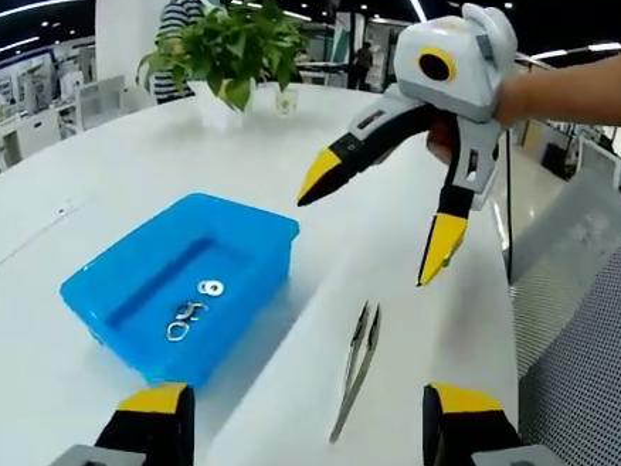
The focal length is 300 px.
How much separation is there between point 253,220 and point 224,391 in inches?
5.84

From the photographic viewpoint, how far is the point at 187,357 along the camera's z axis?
14.6 centimetres

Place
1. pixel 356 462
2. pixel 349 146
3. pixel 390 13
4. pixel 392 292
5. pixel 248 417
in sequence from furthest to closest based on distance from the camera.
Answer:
1. pixel 390 13
2. pixel 392 292
3. pixel 349 146
4. pixel 248 417
5. pixel 356 462

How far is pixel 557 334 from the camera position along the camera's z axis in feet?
0.732

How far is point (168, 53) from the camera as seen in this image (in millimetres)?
532

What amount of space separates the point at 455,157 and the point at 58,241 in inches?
17.38

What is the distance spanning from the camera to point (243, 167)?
480 mm

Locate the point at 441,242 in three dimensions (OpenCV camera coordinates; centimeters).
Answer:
(8.9, 0.6, 18.9)

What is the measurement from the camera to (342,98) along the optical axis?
1.266m

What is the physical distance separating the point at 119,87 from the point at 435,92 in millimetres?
2749

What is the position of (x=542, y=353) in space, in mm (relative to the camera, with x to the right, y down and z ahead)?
(246, 121, 226)

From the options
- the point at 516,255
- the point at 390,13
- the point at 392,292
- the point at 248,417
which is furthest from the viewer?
the point at 390,13

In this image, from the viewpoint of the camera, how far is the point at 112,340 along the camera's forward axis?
0.135 m

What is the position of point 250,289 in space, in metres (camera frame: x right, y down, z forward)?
(-0.042, 0.039, 0.204)

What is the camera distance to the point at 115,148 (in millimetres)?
586

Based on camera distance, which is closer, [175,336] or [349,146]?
[175,336]

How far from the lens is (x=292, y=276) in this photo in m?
0.272

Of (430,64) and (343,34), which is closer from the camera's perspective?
(430,64)

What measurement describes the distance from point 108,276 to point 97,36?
13.040ft

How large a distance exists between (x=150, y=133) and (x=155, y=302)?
2.046 feet

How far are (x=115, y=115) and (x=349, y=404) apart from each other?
2.803 m

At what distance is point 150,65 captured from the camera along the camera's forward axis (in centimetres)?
52.3

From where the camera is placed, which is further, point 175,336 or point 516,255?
point 516,255
